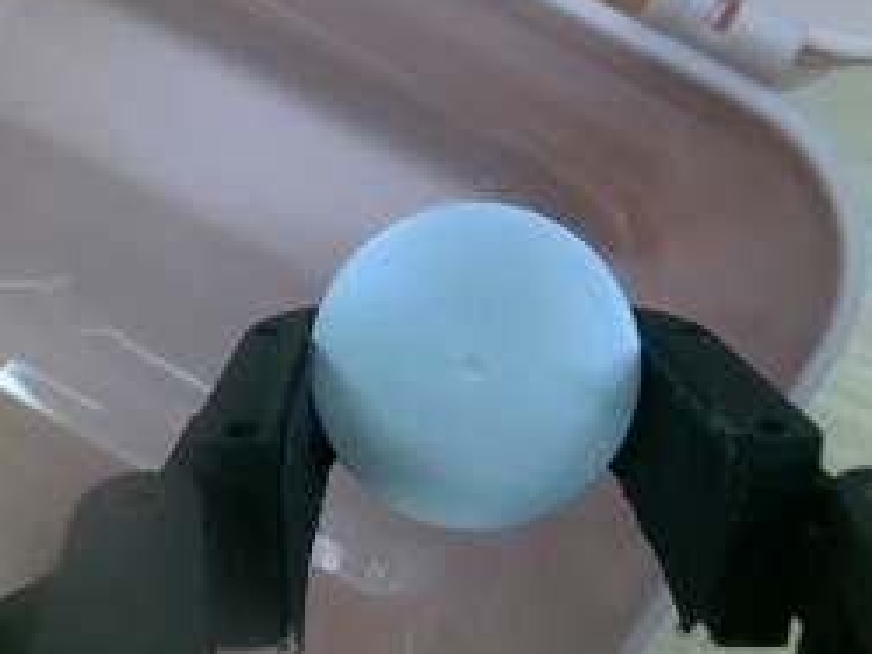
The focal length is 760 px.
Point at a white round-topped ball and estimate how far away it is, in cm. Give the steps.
Pixel: (478, 337)
Edge pixels: (313, 367), (639, 367)
Span in pixels = 639 - 313 = 326 px
Real span: about 3.7 cm
Depth = focal length * real span / span in pixels = 760 * 3.7 / 326 = 8.6 cm
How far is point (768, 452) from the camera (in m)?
0.068
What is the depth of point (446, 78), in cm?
22.2
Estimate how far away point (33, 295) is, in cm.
24.3
